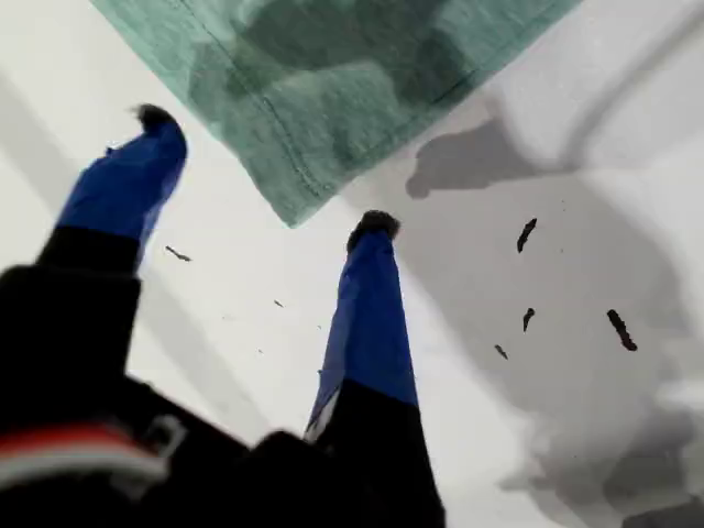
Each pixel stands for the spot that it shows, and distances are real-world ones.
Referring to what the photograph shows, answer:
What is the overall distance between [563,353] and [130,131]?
0.561 ft

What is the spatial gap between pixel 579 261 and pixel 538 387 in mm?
57

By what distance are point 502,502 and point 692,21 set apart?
0.655 ft

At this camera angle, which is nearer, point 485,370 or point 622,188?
point 622,188

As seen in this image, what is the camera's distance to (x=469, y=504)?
25.0cm

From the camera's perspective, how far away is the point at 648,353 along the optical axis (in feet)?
0.540

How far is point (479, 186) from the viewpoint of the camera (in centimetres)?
15.5

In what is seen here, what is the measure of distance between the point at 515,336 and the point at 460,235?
42 millimetres

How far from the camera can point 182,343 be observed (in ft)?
0.874

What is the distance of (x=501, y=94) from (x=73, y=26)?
14.1cm

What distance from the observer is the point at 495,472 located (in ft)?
0.750

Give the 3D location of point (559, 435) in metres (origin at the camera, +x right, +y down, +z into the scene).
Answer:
(0.078, 0.063, 0.201)

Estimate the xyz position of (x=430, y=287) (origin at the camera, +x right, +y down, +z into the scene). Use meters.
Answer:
(0.028, 0.008, 0.185)

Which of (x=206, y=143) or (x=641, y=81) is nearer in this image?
(x=641, y=81)

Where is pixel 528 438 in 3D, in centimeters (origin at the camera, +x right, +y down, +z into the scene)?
(6.9, 6.7, 20.8)

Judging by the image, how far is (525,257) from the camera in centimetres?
16.3

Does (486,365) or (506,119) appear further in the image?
(486,365)

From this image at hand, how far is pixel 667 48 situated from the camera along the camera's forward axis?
0.386 ft

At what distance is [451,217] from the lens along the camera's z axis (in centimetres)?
16.5

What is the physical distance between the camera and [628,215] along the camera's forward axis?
142 mm
